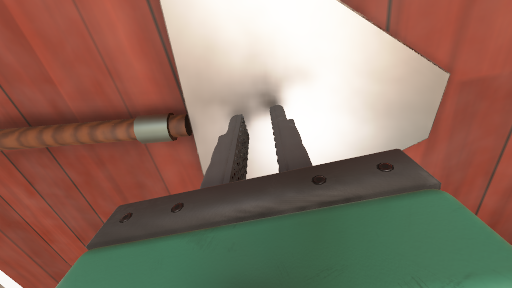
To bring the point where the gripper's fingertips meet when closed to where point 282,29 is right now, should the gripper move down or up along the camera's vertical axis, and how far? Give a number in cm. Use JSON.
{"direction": "up", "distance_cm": 7.0}

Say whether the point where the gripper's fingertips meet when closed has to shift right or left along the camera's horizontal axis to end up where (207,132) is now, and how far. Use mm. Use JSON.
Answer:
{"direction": "left", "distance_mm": 51}

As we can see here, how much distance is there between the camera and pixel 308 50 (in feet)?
0.545

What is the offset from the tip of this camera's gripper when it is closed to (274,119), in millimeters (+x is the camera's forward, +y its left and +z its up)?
(-34, -11, -1)

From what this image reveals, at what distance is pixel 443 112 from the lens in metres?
0.189

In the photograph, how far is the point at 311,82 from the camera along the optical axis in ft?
0.584

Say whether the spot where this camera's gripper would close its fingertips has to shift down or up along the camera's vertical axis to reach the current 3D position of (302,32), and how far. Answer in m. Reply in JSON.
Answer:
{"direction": "up", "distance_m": 0.067}

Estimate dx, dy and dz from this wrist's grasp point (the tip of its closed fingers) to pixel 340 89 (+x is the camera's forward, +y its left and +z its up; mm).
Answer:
(-5, -71, 28)

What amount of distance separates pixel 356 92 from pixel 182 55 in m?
0.152

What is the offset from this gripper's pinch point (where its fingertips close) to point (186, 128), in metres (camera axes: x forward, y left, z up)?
(0.008, 0.068, -0.005)

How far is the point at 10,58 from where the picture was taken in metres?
0.191

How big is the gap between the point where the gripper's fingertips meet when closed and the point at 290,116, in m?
0.031

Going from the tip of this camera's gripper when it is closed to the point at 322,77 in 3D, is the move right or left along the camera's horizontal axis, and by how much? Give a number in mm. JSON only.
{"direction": "right", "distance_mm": 54}

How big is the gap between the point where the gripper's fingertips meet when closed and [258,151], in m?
0.039

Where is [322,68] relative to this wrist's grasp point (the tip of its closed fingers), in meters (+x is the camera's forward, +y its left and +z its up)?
(-0.013, -0.053, 0.044)

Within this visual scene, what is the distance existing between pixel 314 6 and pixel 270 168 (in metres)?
0.148

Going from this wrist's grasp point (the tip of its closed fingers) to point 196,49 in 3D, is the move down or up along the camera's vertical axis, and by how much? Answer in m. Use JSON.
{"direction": "up", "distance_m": 0.058}

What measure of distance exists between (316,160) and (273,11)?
14.0cm

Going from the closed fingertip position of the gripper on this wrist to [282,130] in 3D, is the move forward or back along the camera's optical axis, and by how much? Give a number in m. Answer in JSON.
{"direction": "back", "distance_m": 0.055}

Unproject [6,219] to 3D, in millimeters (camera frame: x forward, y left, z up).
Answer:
(304, 368, -111)
